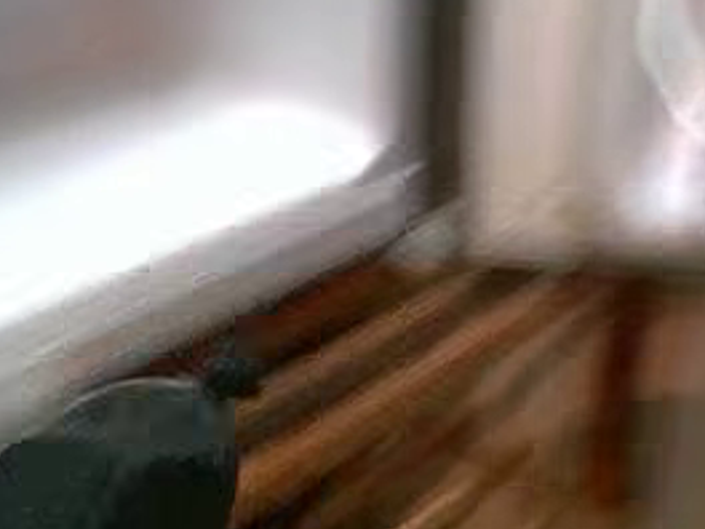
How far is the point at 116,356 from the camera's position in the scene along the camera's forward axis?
0.34m

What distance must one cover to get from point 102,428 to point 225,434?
0.052 ft

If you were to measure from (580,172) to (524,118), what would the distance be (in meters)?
0.03

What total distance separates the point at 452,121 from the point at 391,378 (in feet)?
0.29

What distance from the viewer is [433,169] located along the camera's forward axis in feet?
1.28

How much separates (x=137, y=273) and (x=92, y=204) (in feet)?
0.13

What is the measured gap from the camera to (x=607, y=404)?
531mm

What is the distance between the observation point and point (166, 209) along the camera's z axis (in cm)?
36.3

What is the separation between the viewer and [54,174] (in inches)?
15.24

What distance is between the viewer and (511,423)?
573mm

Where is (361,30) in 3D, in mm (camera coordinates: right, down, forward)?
(4, -80, 378)

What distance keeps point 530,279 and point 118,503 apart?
325mm

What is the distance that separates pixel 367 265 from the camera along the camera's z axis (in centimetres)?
40.4

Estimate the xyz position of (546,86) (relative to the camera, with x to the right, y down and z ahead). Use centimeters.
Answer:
(6.0, -5.5, 33.3)

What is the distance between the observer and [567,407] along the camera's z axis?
543 mm

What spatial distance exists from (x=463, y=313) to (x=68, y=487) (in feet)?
1.03

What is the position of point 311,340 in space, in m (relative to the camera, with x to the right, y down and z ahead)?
(-0.013, 0.026, 0.376)

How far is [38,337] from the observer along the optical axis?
0.32 m
